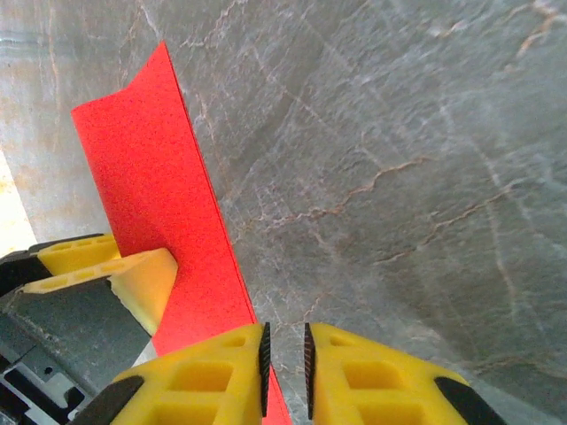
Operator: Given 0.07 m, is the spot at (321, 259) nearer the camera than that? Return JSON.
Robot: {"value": false}
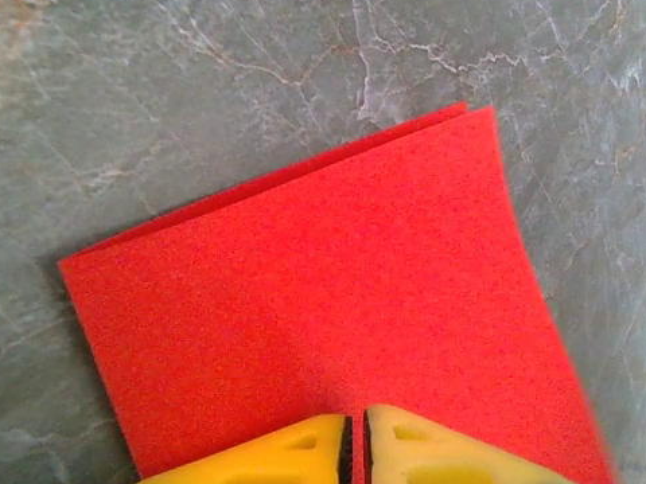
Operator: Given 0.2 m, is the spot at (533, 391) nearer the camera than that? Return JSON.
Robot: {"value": true}
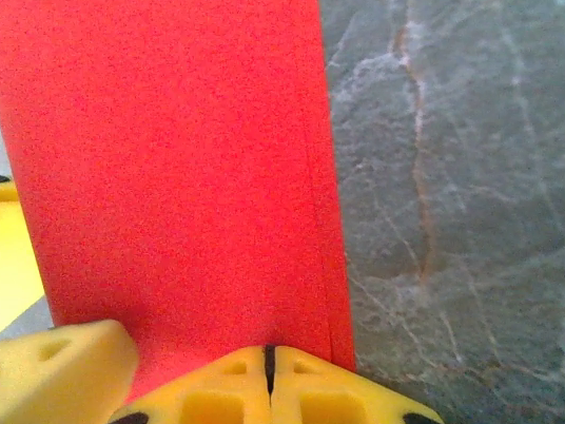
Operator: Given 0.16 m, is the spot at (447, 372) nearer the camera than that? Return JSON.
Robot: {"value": true}
